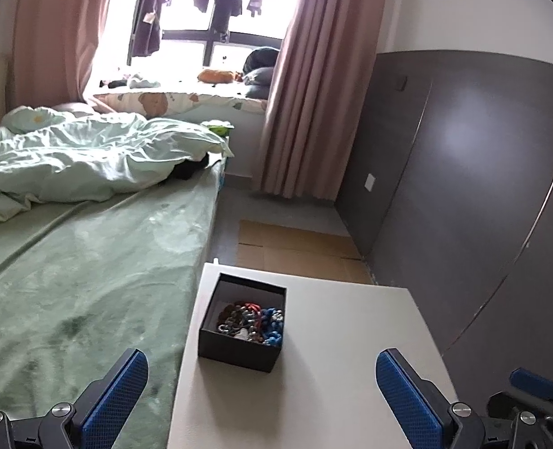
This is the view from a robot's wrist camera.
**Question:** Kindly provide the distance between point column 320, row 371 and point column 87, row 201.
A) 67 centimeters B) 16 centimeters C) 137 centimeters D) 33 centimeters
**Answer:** A) 67 centimeters

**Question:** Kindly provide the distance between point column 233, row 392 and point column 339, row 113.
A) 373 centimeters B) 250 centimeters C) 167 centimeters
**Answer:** C) 167 centimeters

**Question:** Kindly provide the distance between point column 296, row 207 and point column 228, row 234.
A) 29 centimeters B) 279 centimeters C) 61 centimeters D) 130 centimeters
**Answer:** C) 61 centimeters

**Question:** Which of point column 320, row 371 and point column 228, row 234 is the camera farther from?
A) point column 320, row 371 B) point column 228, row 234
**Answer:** B) point column 228, row 234

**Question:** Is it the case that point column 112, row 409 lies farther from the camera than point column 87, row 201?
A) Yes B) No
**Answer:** B) No

